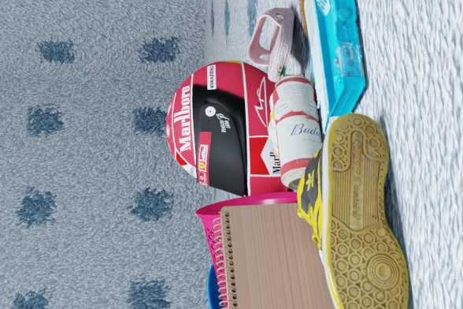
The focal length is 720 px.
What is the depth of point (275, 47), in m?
1.194
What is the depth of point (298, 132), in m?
1.047
